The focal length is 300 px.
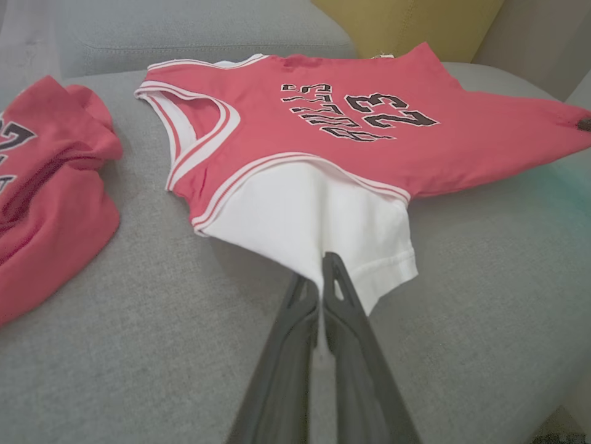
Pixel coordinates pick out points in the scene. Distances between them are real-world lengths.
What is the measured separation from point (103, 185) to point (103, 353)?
10.8cm

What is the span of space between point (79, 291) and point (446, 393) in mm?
232

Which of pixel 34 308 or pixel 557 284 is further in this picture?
pixel 557 284

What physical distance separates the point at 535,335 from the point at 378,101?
0.958ft

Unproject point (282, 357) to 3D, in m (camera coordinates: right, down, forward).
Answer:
(-0.003, 0.030, 0.065)

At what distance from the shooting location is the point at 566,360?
0.707 feet

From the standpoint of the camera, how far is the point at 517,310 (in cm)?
22.3

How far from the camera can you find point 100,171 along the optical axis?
0.237 m

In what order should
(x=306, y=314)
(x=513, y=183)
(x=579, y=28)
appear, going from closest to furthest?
1. (x=306, y=314)
2. (x=513, y=183)
3. (x=579, y=28)

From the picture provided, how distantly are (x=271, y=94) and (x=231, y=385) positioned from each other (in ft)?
0.951

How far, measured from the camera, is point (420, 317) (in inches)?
7.99

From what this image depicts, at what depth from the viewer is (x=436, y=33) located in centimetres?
64.6

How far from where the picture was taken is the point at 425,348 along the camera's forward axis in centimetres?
19.2

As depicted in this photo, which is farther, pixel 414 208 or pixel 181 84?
pixel 181 84

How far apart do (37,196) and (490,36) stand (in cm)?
97.5

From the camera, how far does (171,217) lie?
218mm

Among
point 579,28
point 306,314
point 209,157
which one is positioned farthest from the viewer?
point 579,28

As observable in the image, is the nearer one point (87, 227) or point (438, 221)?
point (87, 227)

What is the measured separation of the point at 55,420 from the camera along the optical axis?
0.141 m

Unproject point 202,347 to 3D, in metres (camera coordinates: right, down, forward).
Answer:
(-0.052, 0.070, 0.170)

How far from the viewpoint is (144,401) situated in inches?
5.96

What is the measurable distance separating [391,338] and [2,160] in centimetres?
25.2

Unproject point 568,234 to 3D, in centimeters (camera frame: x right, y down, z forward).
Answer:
(28.3, 1.2, 28.3)
